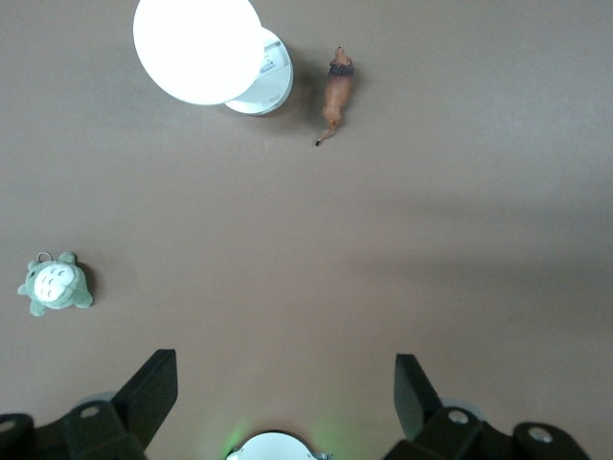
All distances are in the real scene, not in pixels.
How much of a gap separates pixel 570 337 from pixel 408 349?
0.893 feet

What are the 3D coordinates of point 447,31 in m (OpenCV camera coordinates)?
(0.198, -0.290, 0.527)

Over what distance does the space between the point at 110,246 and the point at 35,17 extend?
356mm

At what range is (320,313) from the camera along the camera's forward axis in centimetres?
63.3

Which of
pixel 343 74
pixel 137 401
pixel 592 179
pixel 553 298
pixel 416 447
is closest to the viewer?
pixel 416 447

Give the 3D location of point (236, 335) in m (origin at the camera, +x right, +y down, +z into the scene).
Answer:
(-0.129, 0.178, 0.650)

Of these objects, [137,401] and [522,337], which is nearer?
[137,401]

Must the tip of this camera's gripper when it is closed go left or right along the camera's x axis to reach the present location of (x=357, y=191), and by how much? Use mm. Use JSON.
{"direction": "right", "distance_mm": 86}

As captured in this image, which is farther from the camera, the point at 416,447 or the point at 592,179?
the point at 592,179

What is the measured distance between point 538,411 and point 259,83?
728mm

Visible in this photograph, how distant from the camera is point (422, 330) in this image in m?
0.63

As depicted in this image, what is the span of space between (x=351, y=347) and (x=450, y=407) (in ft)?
1.81

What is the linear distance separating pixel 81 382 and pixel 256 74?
660 mm

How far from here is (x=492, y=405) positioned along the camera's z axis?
0.66m

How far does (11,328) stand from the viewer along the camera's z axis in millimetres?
666

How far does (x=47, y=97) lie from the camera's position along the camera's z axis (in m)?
0.57

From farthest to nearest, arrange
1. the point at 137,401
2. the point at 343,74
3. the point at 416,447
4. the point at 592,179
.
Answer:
the point at 592,179 → the point at 343,74 → the point at 137,401 → the point at 416,447

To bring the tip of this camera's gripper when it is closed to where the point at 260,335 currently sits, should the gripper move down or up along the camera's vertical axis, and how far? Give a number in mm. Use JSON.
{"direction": "down", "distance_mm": 115}

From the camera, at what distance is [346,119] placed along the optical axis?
1.838 feet

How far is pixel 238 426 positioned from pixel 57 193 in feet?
1.71

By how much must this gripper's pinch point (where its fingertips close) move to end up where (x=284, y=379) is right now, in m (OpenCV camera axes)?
(-0.034, 0.200, 0.502)

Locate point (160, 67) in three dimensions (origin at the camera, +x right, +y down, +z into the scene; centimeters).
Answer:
(-13.6, -15.2, 33.5)

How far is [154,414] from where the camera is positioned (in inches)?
5.13

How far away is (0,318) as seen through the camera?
0.66 m

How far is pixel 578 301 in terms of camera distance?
0.61 m

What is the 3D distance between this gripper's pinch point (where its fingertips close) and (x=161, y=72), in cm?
29.9

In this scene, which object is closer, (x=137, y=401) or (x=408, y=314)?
(x=137, y=401)
